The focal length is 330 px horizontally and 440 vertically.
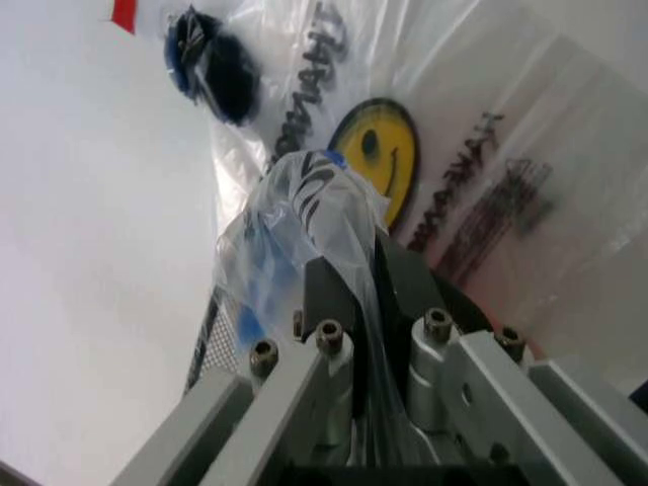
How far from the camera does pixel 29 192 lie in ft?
1.38

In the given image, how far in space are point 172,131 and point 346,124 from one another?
19.5 centimetres

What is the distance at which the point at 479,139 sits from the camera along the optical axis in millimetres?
277

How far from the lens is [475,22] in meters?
0.24

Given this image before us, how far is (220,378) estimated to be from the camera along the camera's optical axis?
0.08 metres

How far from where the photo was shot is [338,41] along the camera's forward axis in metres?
0.28

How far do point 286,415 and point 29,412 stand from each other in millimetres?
764

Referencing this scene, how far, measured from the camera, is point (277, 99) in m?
0.31

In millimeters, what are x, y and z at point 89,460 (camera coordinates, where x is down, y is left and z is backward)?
(302, 440, -614)

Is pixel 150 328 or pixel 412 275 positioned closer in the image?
pixel 412 275

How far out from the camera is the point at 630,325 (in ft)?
1.11

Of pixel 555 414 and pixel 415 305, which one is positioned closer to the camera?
pixel 555 414

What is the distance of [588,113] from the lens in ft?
0.81

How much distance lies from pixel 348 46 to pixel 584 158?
0.655 feet

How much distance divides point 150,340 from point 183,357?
5.3cm

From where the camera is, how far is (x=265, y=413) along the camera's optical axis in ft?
0.22

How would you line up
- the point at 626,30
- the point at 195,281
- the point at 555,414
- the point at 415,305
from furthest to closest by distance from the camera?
the point at 195,281 > the point at 626,30 > the point at 415,305 > the point at 555,414

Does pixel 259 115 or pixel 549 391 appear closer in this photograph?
pixel 549 391

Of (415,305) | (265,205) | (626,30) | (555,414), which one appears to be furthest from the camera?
(626,30)

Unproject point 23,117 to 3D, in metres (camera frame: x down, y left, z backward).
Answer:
(-0.115, 0.353, -0.384)

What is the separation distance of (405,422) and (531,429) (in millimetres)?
44

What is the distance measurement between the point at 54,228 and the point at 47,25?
0.19m

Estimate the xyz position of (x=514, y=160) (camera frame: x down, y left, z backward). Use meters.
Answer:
(-0.054, -0.162, -0.274)
